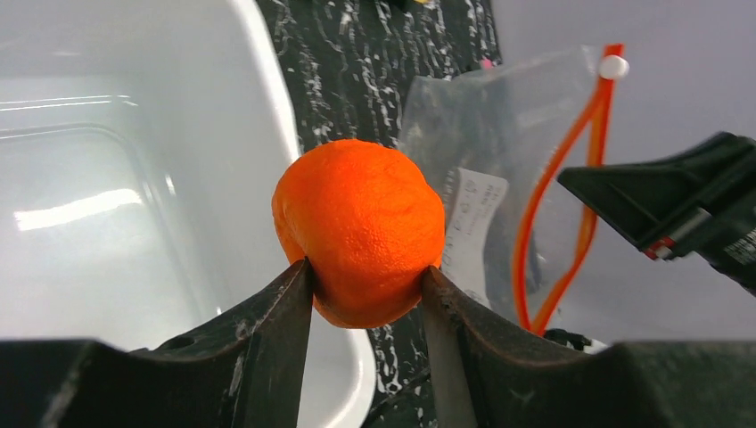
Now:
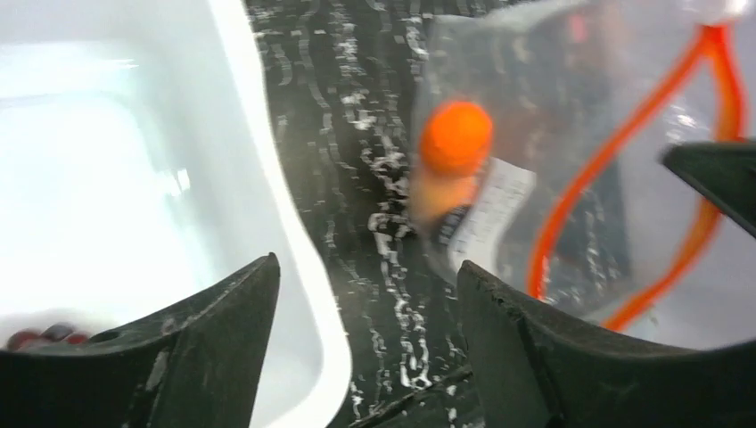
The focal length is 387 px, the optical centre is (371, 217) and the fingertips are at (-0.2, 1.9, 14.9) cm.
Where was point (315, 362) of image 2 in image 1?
[347, 365]
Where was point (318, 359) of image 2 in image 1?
[350, 362]
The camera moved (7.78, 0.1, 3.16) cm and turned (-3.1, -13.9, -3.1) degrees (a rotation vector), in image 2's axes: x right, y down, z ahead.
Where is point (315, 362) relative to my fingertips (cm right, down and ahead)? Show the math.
In image 1: (347, 365)
Lens distortion: small
With the camera's turn undone = (347, 365) rotated by (3.1, 13.9, 3.1) degrees = (434, 344)
Disparity in x = 434 − 315 = 119 px
Pixels from centre = 434 − 371 = 63 px
Depth = (focal length × move right − pixels from centre × move ahead) ÷ disparity = (387 × 7.78 − 63 × 3.16) ÷ 119 = (3010.86 − 199.08) ÷ 119 = 2811.78 ÷ 119 = 23.6 cm
Right of the camera = (x − centre x) × depth ÷ focal length = (315 − 371) × 23.6 ÷ 387 = -3.4 cm
Down from the camera = (y − centre y) × depth ÷ focal length = (362 − 217) × 23.6 ÷ 387 = 8.8 cm
Offset = (right, down, depth) − fingertips = (-3.4, 8.8, 23.6) − (-0.2, 1.9, 14.9) = (-3.2, 6.9, 8.7) cm
Between the fingers? no
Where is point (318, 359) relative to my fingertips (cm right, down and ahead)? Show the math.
In image 1: (350, 362)
Lens distortion: small
With the camera's turn undone = (350, 362) rotated by (3.1, 13.9, 3.1) degrees = (437, 342)
Disparity in x = 437 − 318 = 119 px
Pixels from centre = 437 − 371 = 66 px
Depth = (focal length × move right − pixels from centre × move ahead) ÷ disparity = (387 × 7.78 − 66 × 3.16) ÷ 119 = (3010.86 − 208.56) ÷ 119 = 2802.3 ÷ 119 = 23.5 cm
Right of the camera = (x − centre x) × depth ÷ focal length = (318 − 371) × 23.5 ÷ 387 = -3.2 cm
Down from the camera = (y − centre y) × depth ÷ focal length = (359 − 217) × 23.5 ÷ 387 = 8.6 cm
Offset = (right, down, depth) − fingertips = (-3.2, 8.6, 23.5) − (-0.2, 1.9, 14.9) = (-3.0, 6.7, 8.6) cm
Between the fingers? no
